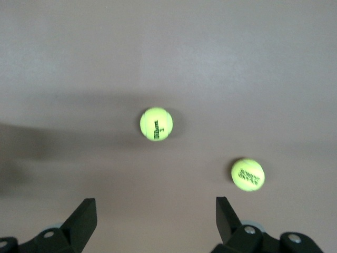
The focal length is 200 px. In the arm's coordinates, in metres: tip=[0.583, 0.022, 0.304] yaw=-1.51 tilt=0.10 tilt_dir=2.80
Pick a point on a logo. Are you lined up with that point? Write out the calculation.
Logo: at (157, 123)
Going straight down, the gripper lands at: (167, 131)
Offset right in the picture: about -0.021 m
Offset up in the picture: about 0.016 m
Picture right, in the arm's axes = (cos(yaw), sin(yaw)) = (cos(-1.51), sin(-1.51)) = (0.061, -0.998)
Picture up, in the arm's axes = (-sin(yaw), cos(yaw)) = (0.998, 0.061)
Move = offset right * picture right + offset up * picture up = -0.021 * (0.061, -0.998) + 0.016 * (0.998, 0.061) = (0.015, 0.022) m
Goal = tip + move = (0.583, 0.022) + (0.015, 0.022) = (0.598, 0.044) m
Distance to move = sqrt(0.015^2 + 0.022^2) = 0.027 m
Lined up (within 0.02 m)? 0.027 >= 0.02, so no
